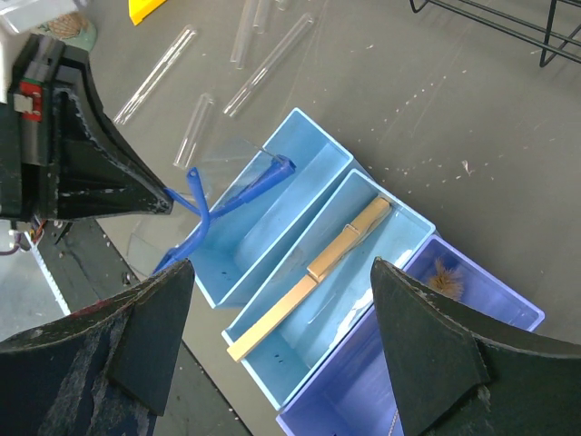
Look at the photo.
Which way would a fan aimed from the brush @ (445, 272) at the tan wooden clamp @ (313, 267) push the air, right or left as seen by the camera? left
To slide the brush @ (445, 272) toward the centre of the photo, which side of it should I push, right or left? right
